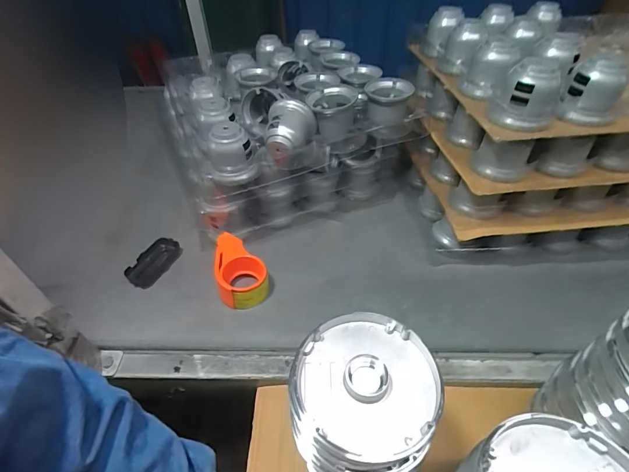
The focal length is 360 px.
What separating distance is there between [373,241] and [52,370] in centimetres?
57.9

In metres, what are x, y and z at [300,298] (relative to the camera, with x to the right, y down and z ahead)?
(-0.026, 0.114, 0.654)

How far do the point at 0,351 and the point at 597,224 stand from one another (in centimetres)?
84.9

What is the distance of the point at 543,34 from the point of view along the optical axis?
0.667 m

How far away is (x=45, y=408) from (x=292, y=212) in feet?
1.778

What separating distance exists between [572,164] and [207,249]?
678 millimetres

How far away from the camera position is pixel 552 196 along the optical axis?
638mm

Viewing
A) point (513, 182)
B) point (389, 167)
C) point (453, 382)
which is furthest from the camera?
point (389, 167)

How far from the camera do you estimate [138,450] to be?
337 millimetres

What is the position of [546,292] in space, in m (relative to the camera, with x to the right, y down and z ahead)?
(0.419, 0.102, 0.652)

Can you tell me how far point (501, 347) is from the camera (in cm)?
57.4

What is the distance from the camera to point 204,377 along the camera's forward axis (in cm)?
54.8

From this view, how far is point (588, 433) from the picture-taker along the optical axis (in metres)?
0.311

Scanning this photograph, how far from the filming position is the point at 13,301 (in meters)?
0.420

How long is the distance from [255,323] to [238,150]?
0.971 feet

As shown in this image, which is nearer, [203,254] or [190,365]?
[190,365]

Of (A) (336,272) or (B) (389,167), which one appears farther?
(B) (389,167)

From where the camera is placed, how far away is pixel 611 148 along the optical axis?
592 mm

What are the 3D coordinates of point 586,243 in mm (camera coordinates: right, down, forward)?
(542, 14, 717)

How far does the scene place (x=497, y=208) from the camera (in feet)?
2.098

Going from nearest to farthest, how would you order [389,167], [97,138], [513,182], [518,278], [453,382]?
[453,382] → [513,182] → [518,278] → [389,167] → [97,138]

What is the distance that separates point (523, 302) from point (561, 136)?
0.283 metres
